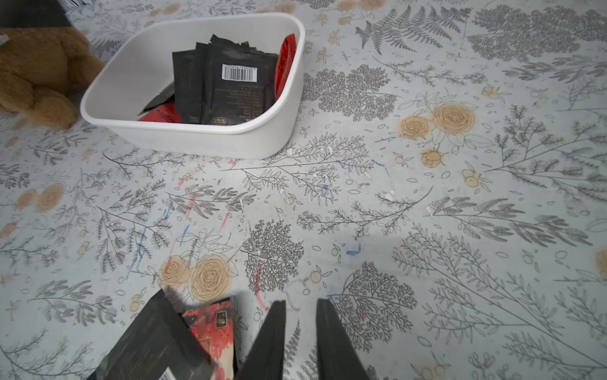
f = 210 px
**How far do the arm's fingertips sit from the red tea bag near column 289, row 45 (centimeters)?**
That's about 24.0 centimeters.

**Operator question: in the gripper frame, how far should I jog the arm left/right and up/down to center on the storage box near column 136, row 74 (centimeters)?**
It's 22.6 centimeters to the left and 9.0 centimeters up.

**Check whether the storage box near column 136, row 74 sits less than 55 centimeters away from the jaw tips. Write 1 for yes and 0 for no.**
1

